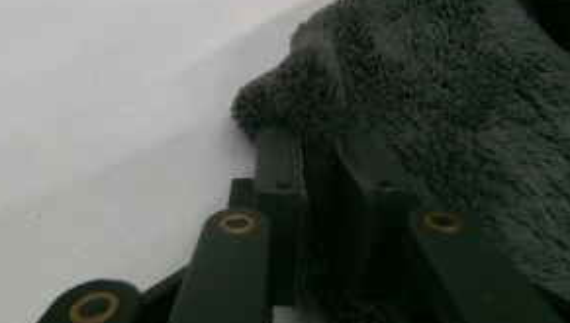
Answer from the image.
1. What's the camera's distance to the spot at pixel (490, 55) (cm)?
11.8
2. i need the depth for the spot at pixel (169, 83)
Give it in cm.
12.1
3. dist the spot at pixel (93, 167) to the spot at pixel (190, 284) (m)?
0.064
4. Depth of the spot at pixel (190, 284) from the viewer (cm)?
5.8
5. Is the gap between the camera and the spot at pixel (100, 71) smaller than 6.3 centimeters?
Nope.
